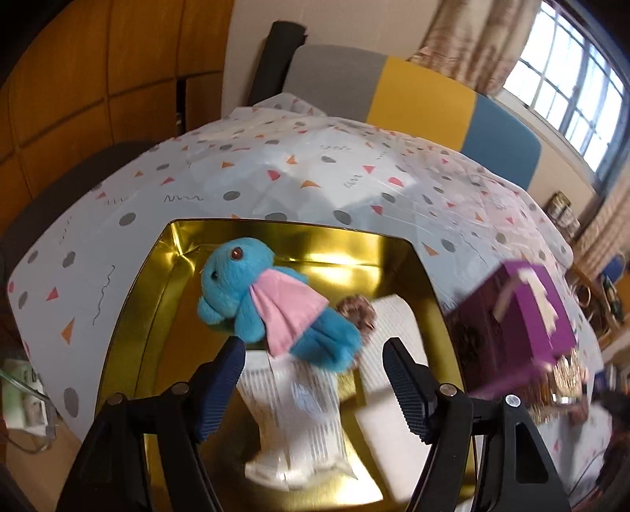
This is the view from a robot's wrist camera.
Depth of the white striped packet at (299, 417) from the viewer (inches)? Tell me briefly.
5.8in or so.
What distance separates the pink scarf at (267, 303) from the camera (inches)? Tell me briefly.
That's 7.2in.
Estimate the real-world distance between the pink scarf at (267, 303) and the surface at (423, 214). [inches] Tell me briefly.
They're about 14.7in apart.
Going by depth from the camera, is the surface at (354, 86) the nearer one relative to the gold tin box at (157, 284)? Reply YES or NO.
NO.
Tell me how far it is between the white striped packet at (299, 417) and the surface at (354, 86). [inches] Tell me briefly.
Somewhere around 39.3in.
